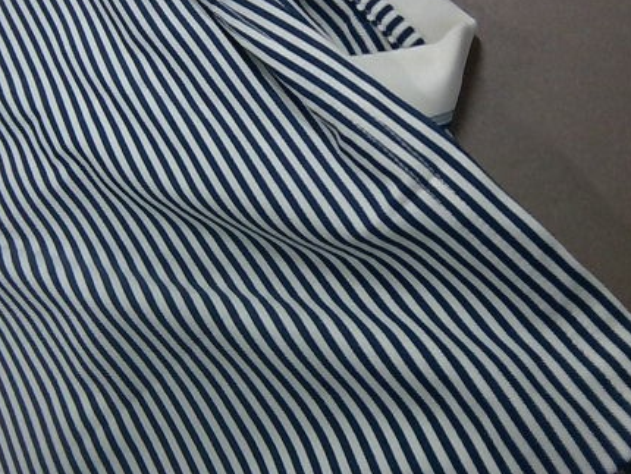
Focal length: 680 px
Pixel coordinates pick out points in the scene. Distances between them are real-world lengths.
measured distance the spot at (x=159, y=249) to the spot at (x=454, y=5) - 0.160 m.
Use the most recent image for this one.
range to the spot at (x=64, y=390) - 0.291 m.
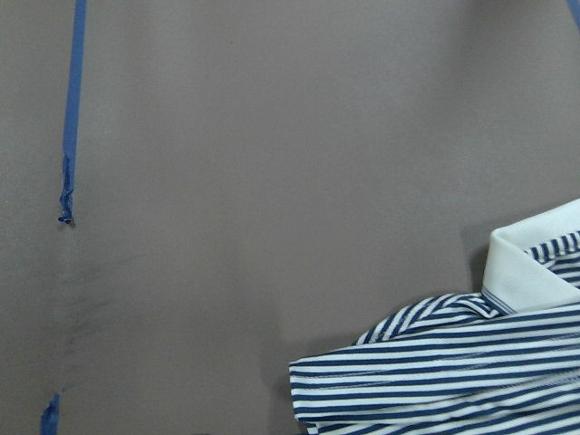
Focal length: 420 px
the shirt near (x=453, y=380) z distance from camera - 0.237 m.
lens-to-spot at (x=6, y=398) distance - 0.248 m.
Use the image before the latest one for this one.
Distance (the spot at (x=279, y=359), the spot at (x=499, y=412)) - 0.083 m.
